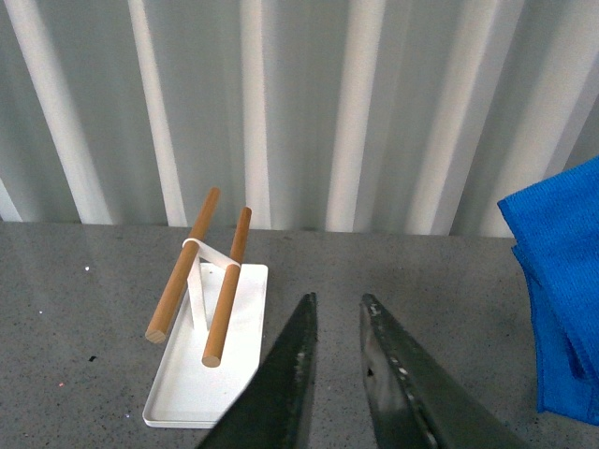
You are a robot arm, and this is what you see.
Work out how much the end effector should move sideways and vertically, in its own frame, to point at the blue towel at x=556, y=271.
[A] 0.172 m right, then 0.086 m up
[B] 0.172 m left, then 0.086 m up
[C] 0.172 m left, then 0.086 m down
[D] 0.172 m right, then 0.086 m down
D
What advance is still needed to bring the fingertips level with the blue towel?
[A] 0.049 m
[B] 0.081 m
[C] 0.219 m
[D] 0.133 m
D
